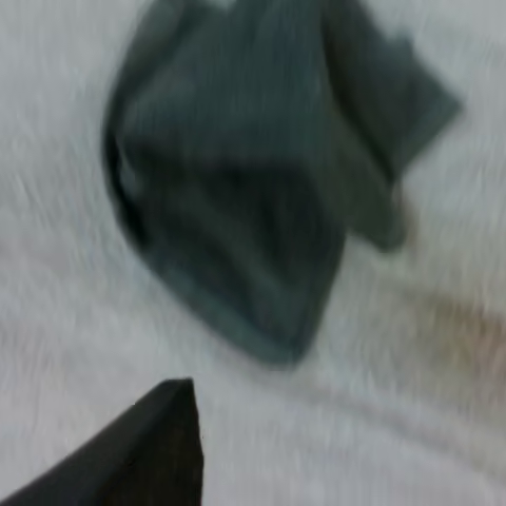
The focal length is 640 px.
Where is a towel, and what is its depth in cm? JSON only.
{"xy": [253, 180], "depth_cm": 27.8}
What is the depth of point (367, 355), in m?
0.272
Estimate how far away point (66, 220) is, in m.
0.294
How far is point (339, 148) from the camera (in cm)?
27.8
